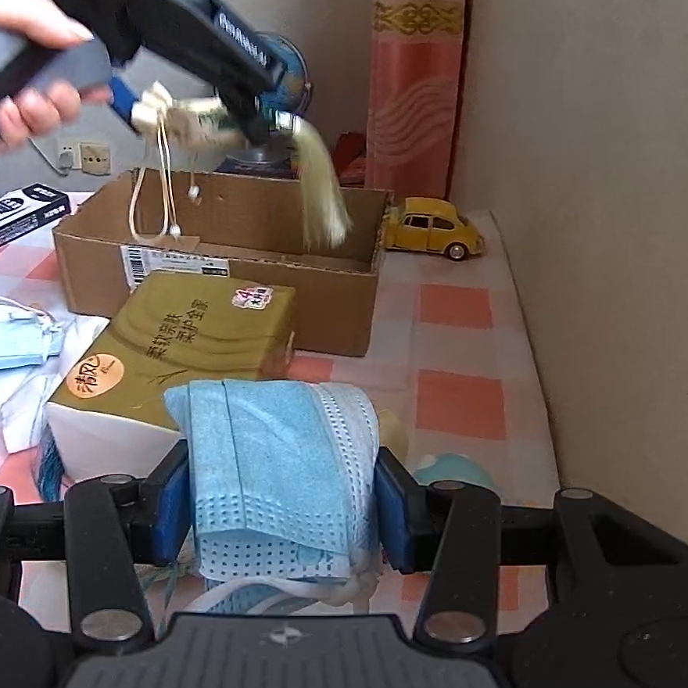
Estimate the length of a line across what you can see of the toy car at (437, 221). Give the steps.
Actual size ≈ 4.9 cm
Edges: (432, 253), (441, 199)
Apparent size = √((441 - 432)² + (253 - 199)²) = 55 px
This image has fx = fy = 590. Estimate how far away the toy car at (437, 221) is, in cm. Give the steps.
Distance from the camera = focal length · actual size / apparent size = 590 · 4.9 / 55 = 52.6 cm
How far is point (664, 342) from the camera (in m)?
0.210
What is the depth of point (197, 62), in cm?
27.2
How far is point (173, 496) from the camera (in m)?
0.107
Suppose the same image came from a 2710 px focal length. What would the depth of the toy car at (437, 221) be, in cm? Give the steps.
Distance from the camera = focal length · actual size / apparent size = 2710 · 4.9 / 55 = 241.4 cm
